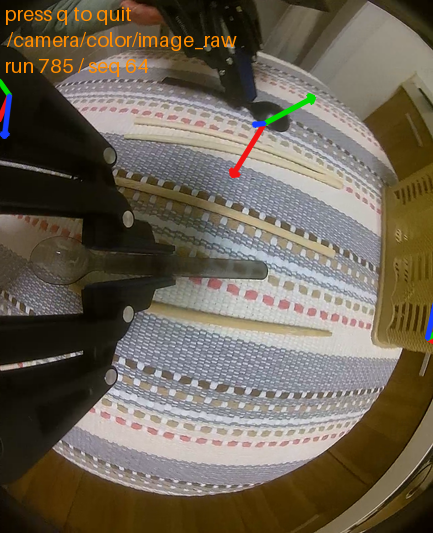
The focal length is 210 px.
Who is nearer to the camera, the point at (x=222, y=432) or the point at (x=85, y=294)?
The point at (x=85, y=294) is nearer.
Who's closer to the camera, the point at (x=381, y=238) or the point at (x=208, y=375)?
That's the point at (x=208, y=375).
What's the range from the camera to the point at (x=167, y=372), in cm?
The point at (x=167, y=372) sits about 12.2 cm away.
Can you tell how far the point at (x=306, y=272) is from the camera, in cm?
The point at (x=306, y=272) sits about 14.5 cm away.
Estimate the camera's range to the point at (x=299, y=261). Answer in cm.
That's 14.6 cm.
